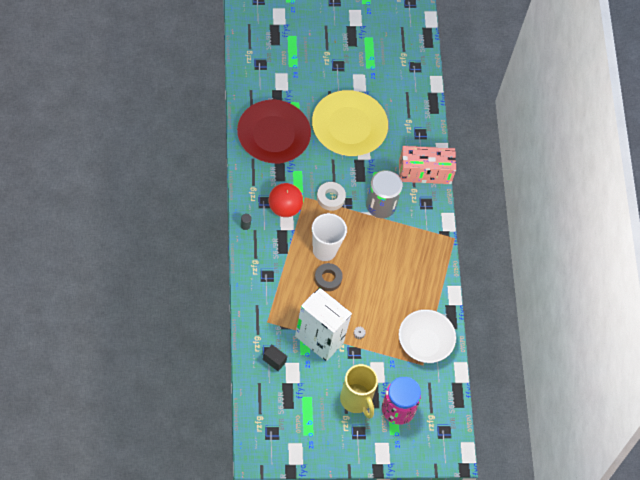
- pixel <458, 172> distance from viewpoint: 4.8 m
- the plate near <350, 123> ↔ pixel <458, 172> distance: 0.7 m
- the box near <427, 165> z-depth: 4.1 m
